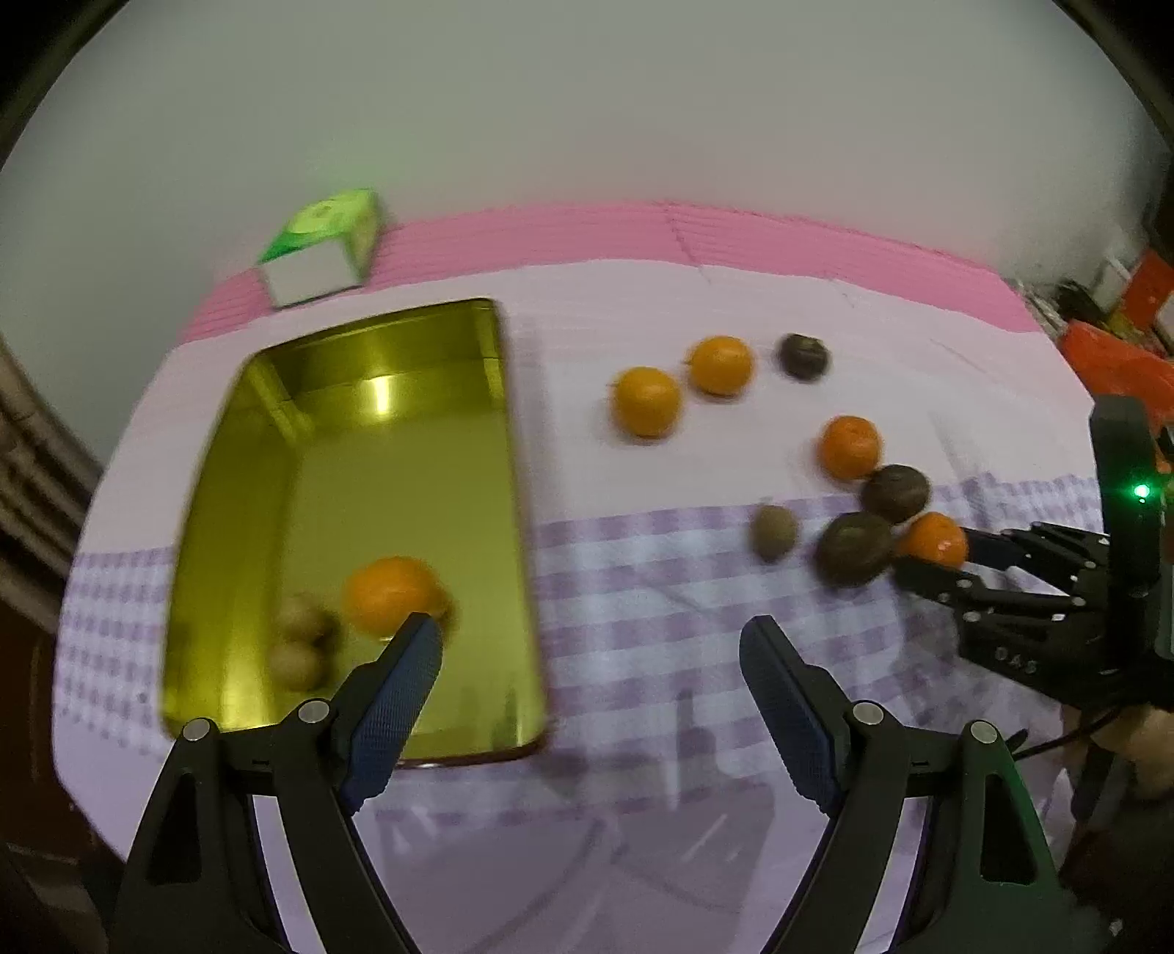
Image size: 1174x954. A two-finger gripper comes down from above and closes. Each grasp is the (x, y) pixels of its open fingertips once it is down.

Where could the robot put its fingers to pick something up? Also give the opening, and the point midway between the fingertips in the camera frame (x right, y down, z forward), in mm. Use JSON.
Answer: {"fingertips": [[268, 640], [352, 656]], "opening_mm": 52, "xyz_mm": [-131, 70, 172]}

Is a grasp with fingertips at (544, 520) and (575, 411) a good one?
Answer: No

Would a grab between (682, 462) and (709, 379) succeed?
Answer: No

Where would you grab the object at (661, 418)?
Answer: [[569, 399], [721, 426]]

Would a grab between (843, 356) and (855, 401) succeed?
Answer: No

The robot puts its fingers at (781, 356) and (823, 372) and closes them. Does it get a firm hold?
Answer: No

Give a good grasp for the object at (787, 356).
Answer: [[759, 352], [842, 376]]

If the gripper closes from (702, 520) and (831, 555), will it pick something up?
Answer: No

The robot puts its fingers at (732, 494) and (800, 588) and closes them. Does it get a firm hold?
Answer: Yes

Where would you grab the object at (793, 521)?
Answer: [[729, 554], [809, 523]]

